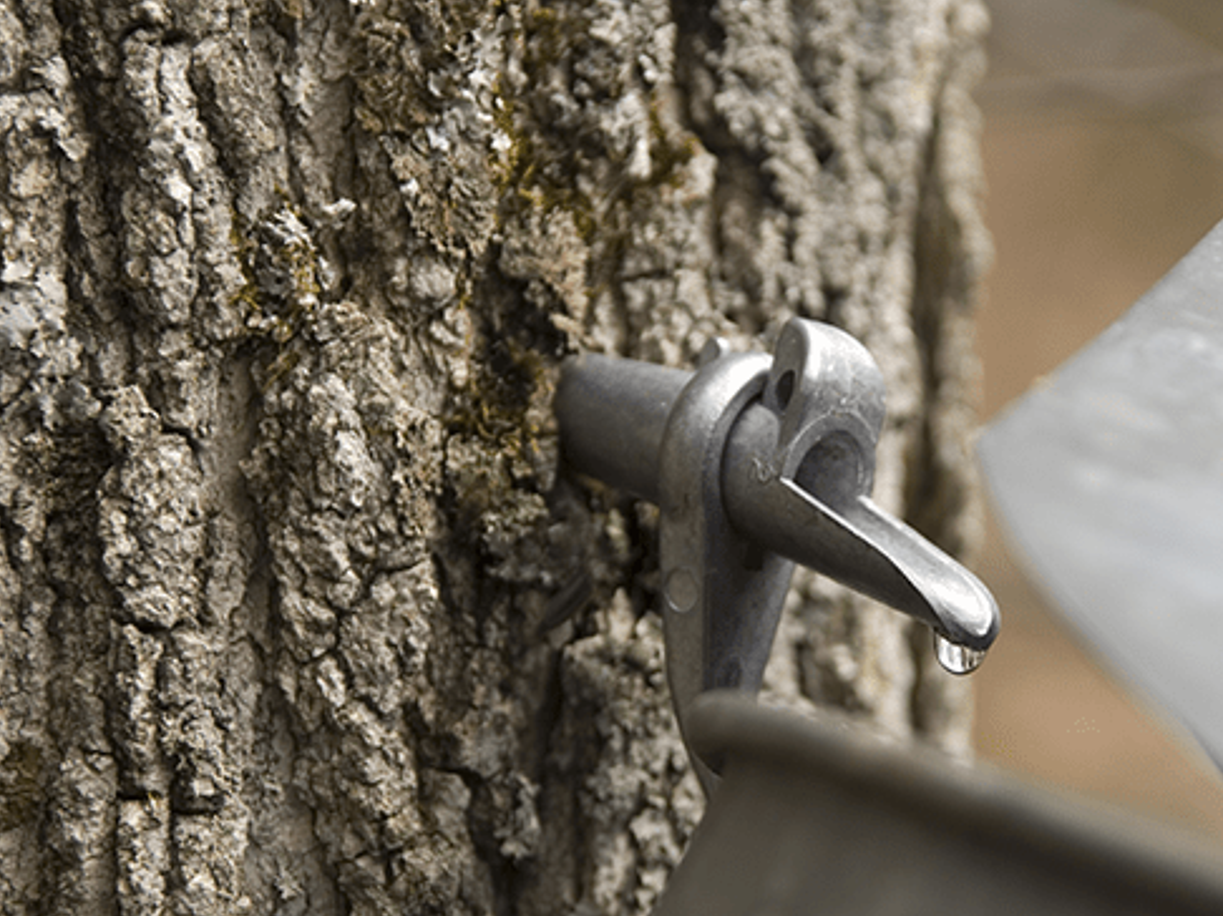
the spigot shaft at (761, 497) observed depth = 24.9 centimetres
